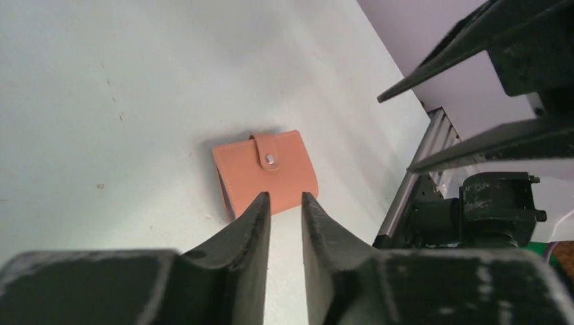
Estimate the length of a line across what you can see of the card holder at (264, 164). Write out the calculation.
Actual span ≈ 8.0 cm
Edges: (252, 135), (278, 213)
Span in the image = √((278 - 252)² + (213 - 135)²) = 82 px
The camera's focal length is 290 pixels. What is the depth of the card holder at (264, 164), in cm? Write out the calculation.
Depth = focal length × actual span / span in the image = 290 × 8.0 / 82 = 28.3 cm
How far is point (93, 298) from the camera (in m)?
0.03
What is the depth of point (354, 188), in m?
0.38
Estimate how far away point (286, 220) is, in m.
0.30
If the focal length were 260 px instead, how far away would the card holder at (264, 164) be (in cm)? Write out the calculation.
Depth = focal length × actual span / span in the image = 260 × 8.0 / 82 = 25.4 cm
